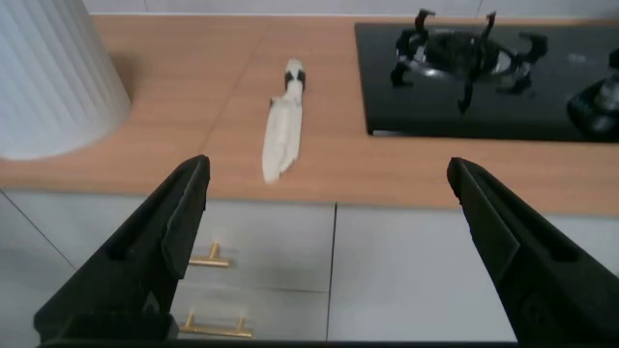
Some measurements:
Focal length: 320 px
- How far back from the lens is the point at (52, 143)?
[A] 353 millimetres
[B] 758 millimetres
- A
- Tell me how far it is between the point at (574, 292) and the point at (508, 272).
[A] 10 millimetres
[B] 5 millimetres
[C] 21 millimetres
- C
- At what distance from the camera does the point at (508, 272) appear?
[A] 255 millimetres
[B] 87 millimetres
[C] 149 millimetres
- B
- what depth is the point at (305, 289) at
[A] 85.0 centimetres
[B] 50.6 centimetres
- B
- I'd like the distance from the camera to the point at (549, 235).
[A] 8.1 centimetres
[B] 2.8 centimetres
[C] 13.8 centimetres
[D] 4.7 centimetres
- A
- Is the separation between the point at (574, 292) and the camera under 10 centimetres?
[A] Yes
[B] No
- A
